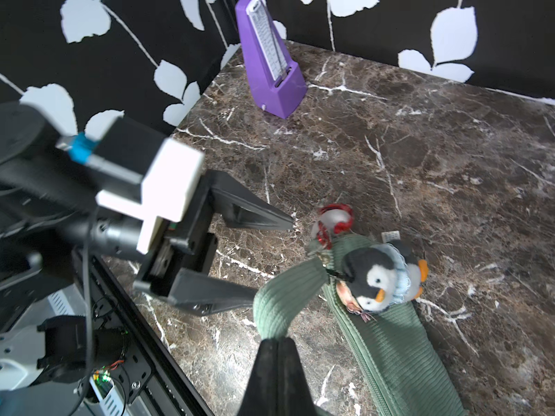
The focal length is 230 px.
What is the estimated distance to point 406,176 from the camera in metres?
0.414

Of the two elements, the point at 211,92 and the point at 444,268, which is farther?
the point at 211,92

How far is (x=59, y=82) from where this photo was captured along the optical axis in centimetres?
45.6

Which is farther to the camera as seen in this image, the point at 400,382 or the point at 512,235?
the point at 512,235

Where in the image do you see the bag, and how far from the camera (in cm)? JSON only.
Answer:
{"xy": [395, 345], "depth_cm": 29.5}

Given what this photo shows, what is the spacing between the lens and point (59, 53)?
441 mm

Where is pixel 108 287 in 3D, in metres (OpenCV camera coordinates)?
(-0.384, 0.168, 0.518)

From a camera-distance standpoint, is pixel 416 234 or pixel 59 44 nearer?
pixel 416 234

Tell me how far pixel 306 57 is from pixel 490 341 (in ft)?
2.032

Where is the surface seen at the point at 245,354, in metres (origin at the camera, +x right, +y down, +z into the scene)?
(-0.054, 0.230, 0.386)

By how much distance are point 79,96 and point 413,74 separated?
0.691 metres

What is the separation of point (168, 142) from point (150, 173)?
2.6 cm

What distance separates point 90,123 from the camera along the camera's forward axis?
0.522 m

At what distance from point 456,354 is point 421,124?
35.3 centimetres

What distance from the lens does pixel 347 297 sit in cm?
25.8

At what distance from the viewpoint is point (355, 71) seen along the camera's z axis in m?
0.525

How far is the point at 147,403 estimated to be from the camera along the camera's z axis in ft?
1.320

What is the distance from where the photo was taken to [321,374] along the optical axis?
34.6 cm

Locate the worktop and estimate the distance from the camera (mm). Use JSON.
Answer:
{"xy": [485, 162], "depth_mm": 387}

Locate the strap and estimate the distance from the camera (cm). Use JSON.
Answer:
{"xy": [287, 291], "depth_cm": 10.5}
